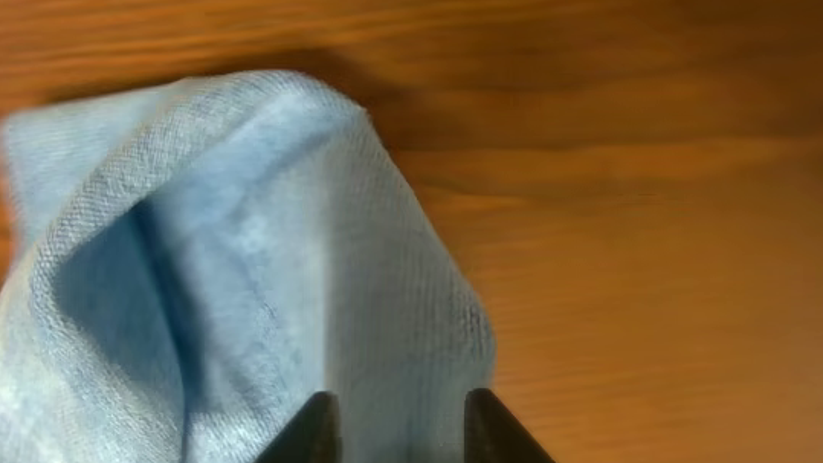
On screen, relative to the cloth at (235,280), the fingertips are lower.
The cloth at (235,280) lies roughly 13.3cm from the fingertips.
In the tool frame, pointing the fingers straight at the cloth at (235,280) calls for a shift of 6.8cm left and 2.8cm down.
